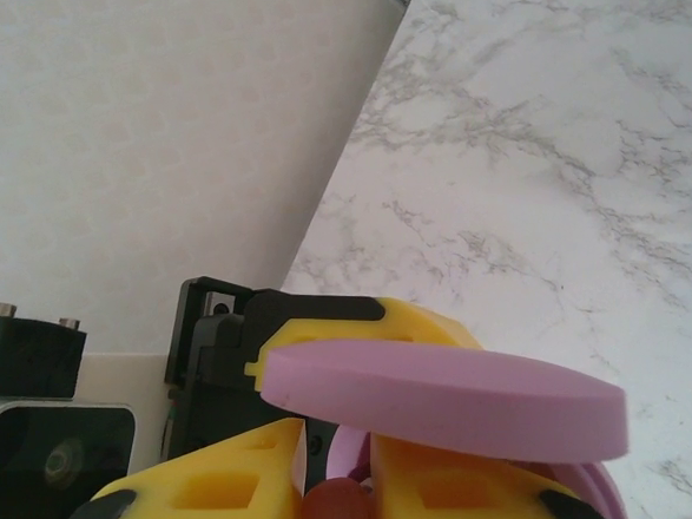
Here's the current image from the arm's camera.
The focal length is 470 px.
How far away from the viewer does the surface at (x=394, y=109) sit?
Roughly 680 millimeters from the viewpoint.
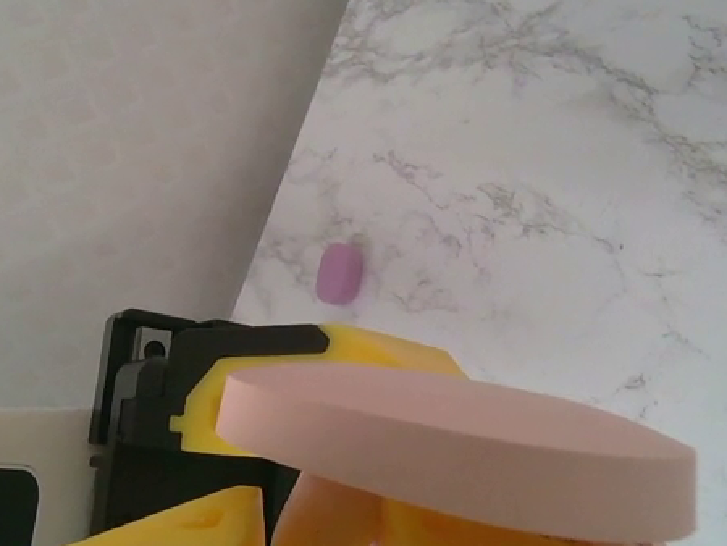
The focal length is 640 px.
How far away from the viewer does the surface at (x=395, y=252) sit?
Roughly 593 millimeters from the viewpoint.
